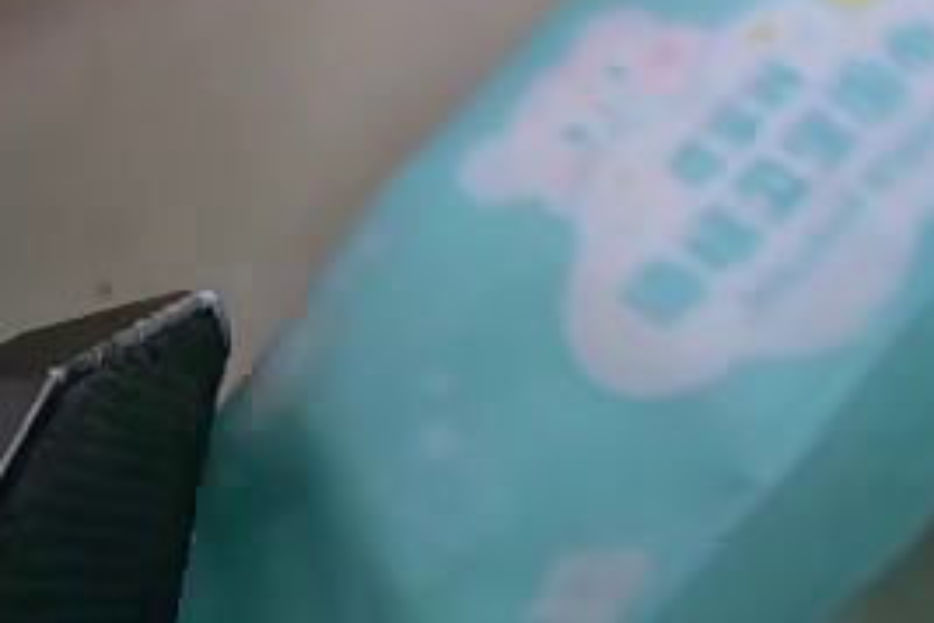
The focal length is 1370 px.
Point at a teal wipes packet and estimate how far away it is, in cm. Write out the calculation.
Location: (778, 236)
Edge pixels: (434, 139), (894, 560)
Span in the image = sqrt((894 - 434)^2 + (560 - 139)^2) = 624 px
Actual span: about 4.6 cm
Depth = focal length * actual span / span in the image = 1370 * 4.6 / 624 = 10.1 cm
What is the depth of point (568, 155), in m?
0.103
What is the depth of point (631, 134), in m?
0.103
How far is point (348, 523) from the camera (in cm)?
8.8
